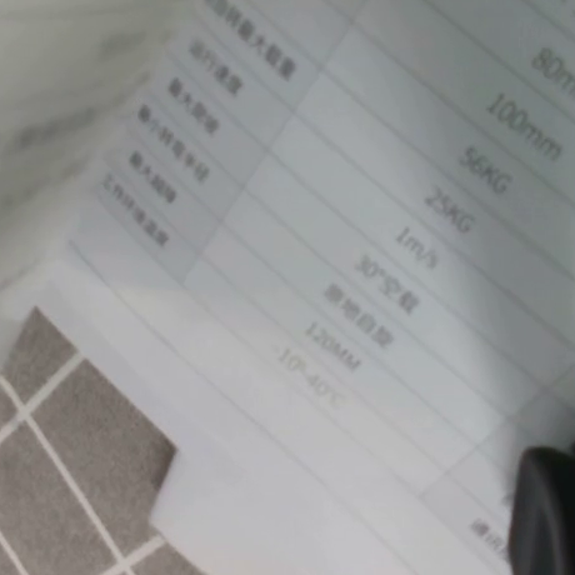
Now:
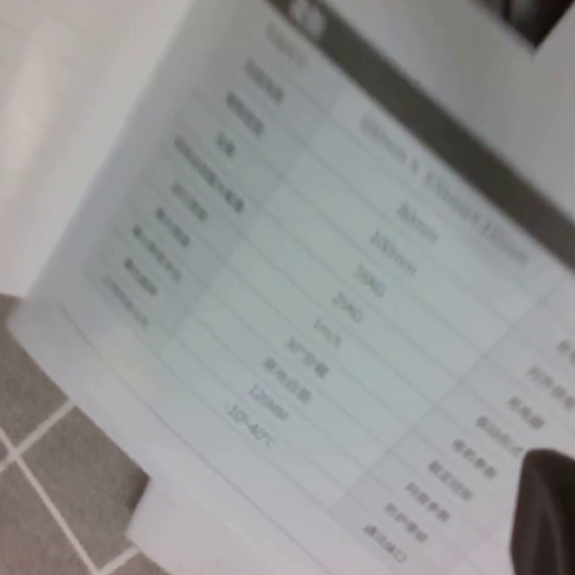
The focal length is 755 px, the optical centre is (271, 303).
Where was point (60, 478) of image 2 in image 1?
[77, 442]
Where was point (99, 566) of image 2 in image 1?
[125, 553]
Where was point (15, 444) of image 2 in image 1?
[24, 401]
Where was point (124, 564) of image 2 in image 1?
[152, 553]
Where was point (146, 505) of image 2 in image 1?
[178, 481]
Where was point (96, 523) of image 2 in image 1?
[121, 498]
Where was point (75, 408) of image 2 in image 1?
[86, 361]
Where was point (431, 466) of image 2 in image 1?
out of view
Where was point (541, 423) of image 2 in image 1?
out of view
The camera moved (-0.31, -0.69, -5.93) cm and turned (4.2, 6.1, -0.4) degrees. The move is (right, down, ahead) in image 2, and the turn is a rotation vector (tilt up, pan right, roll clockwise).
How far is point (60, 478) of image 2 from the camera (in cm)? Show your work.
Match in image 1: (77, 442)
Lens distortion: small
Without the rotation = (77, 442) rotated by (-4.2, -6.1, 0.4) degrees = (-17, 504)
Shift in x = -17 − 60 = -77 px
Pixels from centre = -17 − 271 = -288 px
Depth = (focal length × move right − pixels from centre × move ahead) ÷ shift = (755 × (-0.31) − (-288) × (-5.93)) ÷ (-77) = (-234.05 − 1707.84) ÷ (-77) = -1941.89 ÷ (-77) = 25.2 cm
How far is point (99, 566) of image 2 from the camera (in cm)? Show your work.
Match in image 1: (125, 553)
Lens distortion: small
Without the rotation = (125, 553) rotated by (-4.2, -6.1, 0.4) degrees = (32, 623)
Shift in x = 32 − 99 = -67 px
Pixels from centre = 32 − 271 = -239 px
Depth = (focal length × move right − pixels from centre × move ahead) ÷ shift = (755 × (-0.31) − (-239) × (-5.93)) ÷ (-67) = (-234.05 − 1417.27) ÷ (-67) = -1651.32 ÷ (-67) = 24.6 cm
